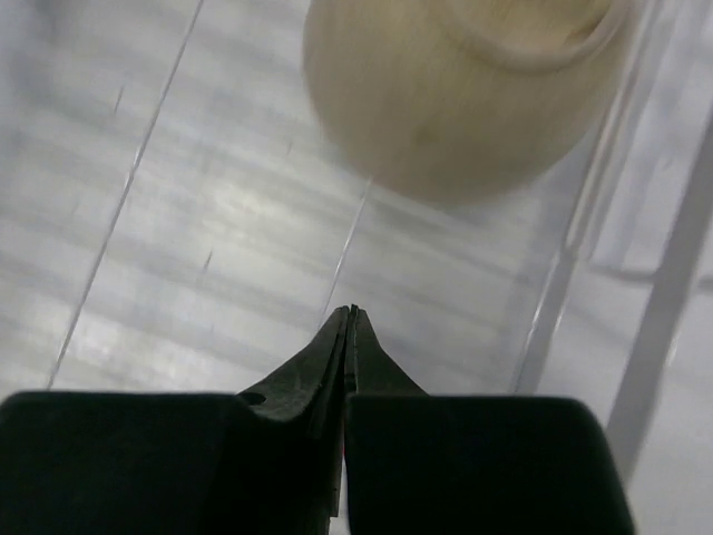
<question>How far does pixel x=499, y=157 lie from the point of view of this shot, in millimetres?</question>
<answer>136mm</answer>
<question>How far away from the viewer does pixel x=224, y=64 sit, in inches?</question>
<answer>8.2in</answer>
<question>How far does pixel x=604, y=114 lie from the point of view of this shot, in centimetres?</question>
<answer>23.8cm</answer>
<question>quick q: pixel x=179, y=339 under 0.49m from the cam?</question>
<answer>Yep</answer>
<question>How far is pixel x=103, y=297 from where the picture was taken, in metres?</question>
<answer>0.201m</answer>
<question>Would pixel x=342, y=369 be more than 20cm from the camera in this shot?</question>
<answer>Nope</answer>
